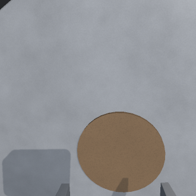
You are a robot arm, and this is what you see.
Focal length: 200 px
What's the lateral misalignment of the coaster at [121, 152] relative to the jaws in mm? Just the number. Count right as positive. +8
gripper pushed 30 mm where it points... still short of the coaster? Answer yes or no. yes
